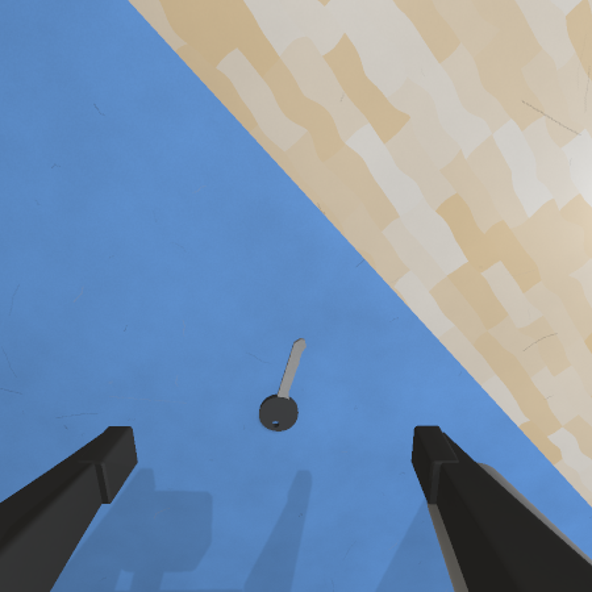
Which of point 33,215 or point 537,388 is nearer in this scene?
point 33,215

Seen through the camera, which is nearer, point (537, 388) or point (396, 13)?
point (396, 13)

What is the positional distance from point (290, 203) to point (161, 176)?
5.6 centimetres

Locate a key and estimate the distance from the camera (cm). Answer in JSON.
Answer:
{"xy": [282, 400], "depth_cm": 19.2}

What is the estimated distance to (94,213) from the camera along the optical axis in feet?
0.546

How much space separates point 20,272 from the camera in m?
0.171

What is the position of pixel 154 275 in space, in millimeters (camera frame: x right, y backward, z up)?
(-65, -175, 9)

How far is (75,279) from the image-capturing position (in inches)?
6.82

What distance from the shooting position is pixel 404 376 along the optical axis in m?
0.196

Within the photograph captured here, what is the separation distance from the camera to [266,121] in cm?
16.1

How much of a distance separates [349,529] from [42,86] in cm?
27.1

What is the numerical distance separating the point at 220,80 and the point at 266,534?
241 millimetres

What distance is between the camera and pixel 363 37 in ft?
0.509

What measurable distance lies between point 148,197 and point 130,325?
0.199ft

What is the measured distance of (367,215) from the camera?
0.570 ft

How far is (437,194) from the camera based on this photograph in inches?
6.81

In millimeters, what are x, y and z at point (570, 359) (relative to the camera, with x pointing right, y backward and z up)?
(152, -201, -36)
